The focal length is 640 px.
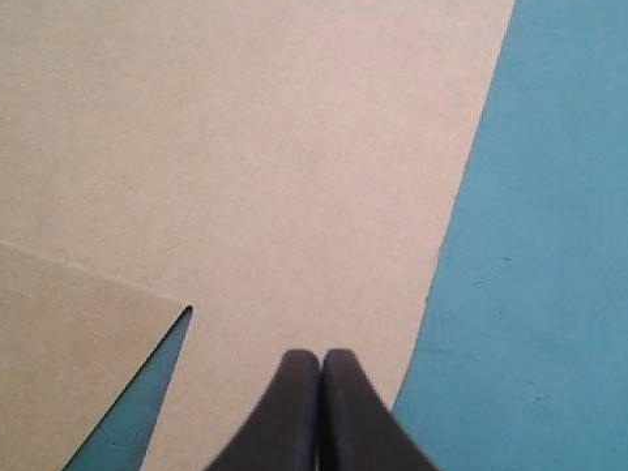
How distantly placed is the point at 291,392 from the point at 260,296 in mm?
189

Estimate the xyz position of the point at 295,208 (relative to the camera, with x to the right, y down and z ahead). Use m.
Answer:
(-0.008, -0.013, 0.296)

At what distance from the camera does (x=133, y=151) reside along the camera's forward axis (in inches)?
11.66

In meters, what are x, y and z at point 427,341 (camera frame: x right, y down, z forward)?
(0.051, 0.047, 0.290)

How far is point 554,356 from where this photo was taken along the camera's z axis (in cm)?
29.3

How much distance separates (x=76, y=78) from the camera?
0.301 meters

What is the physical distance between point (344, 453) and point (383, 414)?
0.012 metres

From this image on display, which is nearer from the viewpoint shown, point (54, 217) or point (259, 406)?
point (259, 406)

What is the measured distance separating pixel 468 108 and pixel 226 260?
0.136 metres

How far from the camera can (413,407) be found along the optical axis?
0.284 metres

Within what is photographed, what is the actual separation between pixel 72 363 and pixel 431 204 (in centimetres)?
17.4

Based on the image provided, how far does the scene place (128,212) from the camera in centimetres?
29.1

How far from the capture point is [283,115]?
0.304 m

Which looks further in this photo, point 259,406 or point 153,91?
point 153,91

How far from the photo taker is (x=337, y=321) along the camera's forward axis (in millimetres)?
288

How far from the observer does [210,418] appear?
0.907ft

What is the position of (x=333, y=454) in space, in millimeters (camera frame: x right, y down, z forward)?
(3, 31, 91)

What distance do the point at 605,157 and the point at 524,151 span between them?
0.039 meters

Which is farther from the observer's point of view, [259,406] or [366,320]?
[366,320]

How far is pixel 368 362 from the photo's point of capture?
28.6 cm
